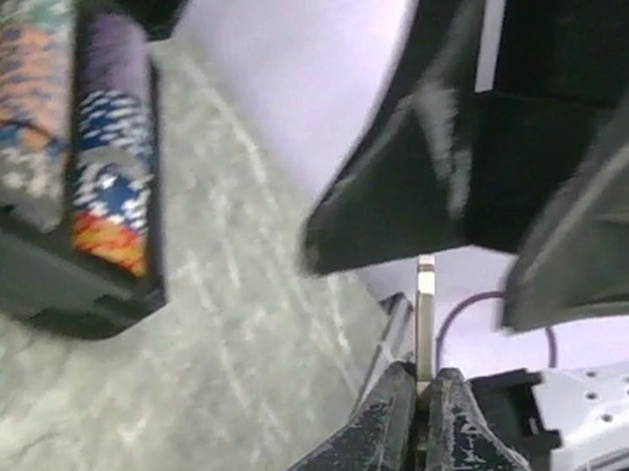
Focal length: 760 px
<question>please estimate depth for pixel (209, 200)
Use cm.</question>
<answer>60.3 centimetres</answer>
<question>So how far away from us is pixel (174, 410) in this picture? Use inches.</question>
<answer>17.8 inches</answer>
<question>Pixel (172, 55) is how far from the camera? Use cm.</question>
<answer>67.4 centimetres</answer>
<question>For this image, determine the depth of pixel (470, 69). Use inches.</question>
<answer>8.7 inches</answer>
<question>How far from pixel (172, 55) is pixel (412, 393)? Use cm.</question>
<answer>59.3 centimetres</answer>
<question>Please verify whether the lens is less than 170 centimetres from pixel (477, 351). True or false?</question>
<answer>True</answer>
